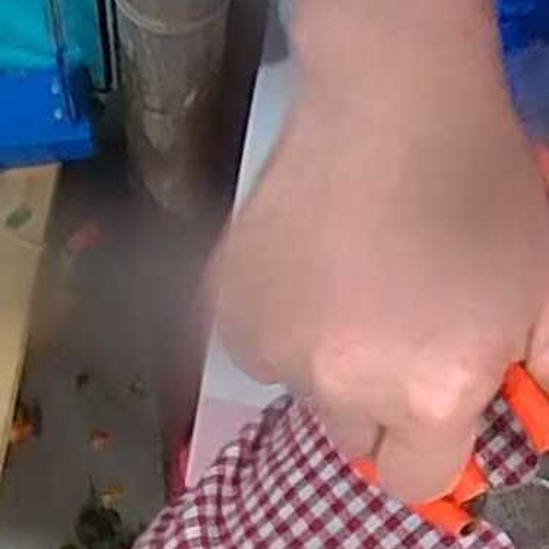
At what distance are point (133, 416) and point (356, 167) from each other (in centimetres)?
73.8

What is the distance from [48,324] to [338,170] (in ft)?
2.276

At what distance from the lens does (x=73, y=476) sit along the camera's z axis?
89.4 centimetres

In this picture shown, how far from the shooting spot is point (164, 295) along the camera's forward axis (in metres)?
0.912

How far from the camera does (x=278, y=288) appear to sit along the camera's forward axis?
0.755 ft

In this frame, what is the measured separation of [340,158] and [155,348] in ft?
2.359

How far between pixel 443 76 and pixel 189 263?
69.5 centimetres

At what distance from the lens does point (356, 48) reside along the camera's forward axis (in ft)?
0.766

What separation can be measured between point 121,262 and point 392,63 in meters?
0.681

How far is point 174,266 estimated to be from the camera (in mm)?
909

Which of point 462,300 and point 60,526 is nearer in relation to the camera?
point 462,300

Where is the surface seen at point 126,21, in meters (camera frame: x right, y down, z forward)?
(-0.095, -0.160, 0.602)

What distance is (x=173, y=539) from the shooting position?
39.7 centimetres

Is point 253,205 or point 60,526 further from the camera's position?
point 60,526

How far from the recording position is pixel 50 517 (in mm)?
867

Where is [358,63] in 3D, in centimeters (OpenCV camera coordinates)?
(2.0, -5.0, 23.2)

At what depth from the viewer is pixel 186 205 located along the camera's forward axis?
805mm

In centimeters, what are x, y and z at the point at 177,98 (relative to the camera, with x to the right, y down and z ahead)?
(-6.9, -12.2, 65.8)

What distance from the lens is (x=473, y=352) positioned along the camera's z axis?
21.7 centimetres

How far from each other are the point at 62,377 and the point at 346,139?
0.712 metres
